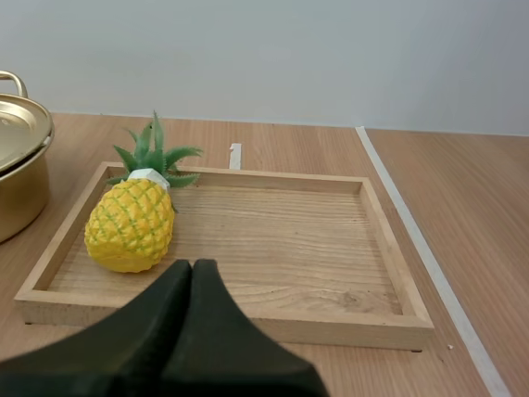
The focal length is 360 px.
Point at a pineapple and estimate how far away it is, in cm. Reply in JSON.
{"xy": [128, 232], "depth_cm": 23.3}
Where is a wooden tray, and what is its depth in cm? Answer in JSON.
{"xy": [303, 246], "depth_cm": 29.0}
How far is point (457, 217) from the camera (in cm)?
33.9
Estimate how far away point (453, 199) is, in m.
0.361
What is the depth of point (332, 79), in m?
0.448
